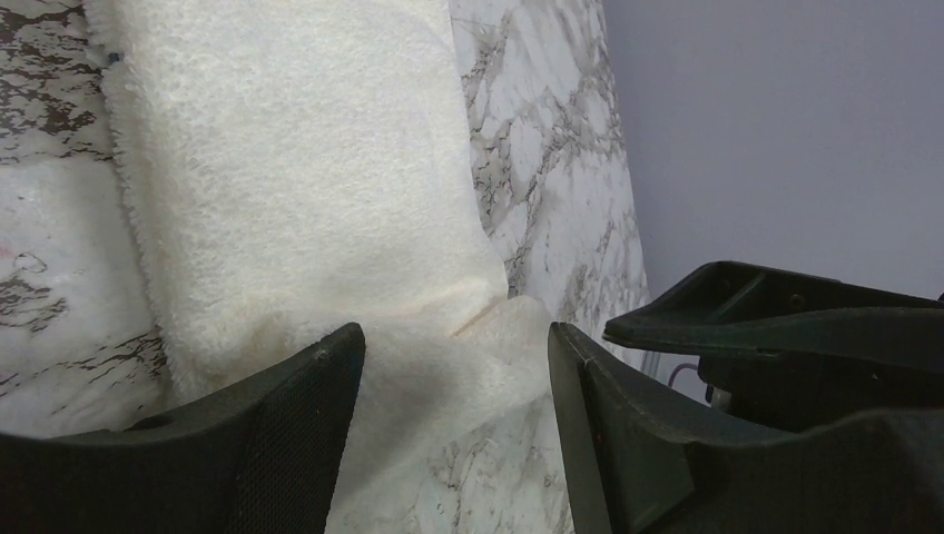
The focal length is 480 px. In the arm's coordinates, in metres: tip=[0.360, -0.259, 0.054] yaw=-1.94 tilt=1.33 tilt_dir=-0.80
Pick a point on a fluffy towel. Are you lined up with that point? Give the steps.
Fluffy towel: pixel (286, 102)
Where the gripper would land, going straight down: (383, 336)
Error right in the picture ≈ -0.044 m
Error up in the picture ≈ 0.064 m
Picture right, in the arm's axes = (cos(yaw), sin(yaw)) = (cos(-1.94), sin(-1.94)) = (-0.361, -0.933)
Picture up, in the arm's axes = (-sin(yaw), cos(yaw)) = (0.933, -0.361)
Move = error right × picture right + error up × picture up = -0.044 × (-0.361, -0.933) + 0.064 × (0.933, -0.361) = (0.076, 0.018) m
New position = tip + move = (0.360, -0.259) + (0.076, 0.018) = (0.436, -0.241) m
Distance to move = √(0.076² + 0.018²) = 0.078 m
Lined up (within 0.02 m)? 0.078 ≥ 0.02, so no
